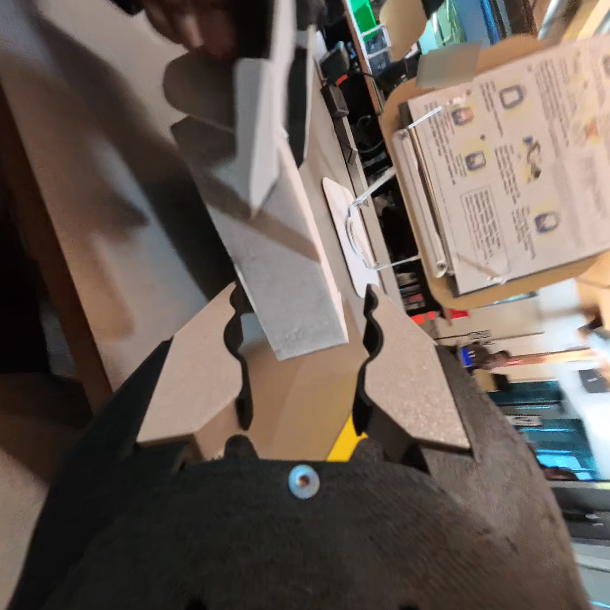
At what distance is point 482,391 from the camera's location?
2.86 inches

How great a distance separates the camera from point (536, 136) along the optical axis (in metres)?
0.353

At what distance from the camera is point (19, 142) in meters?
0.123

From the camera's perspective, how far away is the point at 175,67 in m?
0.120

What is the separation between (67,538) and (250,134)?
14.0 cm

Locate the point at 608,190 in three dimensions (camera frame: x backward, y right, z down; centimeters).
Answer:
(-36.0, 42.7, -16.1)

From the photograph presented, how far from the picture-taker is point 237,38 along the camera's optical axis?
0.104 meters

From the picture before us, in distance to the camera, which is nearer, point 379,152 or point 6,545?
point 6,545

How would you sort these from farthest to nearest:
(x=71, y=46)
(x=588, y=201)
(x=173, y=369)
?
(x=588, y=201), (x=71, y=46), (x=173, y=369)

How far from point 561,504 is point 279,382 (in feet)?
4.400

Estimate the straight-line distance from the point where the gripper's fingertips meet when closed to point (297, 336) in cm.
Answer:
3.9

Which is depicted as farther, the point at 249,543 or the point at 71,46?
the point at 71,46

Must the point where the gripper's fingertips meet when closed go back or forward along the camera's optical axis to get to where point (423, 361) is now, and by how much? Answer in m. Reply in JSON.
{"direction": "back", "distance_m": 0.070}

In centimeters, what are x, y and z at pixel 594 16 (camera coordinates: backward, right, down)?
(-287.0, 324.4, -324.0)

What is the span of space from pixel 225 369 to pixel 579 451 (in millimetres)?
7637

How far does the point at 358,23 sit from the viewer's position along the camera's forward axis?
179.3cm

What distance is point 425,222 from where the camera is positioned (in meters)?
0.361

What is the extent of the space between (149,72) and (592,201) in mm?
549

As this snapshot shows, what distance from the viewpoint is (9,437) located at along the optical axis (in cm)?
13.9

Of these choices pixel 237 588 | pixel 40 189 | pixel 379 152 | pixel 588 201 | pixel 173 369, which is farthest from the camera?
pixel 379 152

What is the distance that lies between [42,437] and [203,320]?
13.9cm

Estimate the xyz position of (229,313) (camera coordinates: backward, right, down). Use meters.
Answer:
(-0.103, -0.030, 0.004)

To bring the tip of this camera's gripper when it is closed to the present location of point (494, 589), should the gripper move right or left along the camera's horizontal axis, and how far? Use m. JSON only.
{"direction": "right", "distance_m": 0.028}

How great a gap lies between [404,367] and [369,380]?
0.013 m

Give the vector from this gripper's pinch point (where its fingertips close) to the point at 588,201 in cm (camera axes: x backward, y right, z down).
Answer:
(-20.6, 39.7, -13.1)

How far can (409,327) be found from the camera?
0.097 m
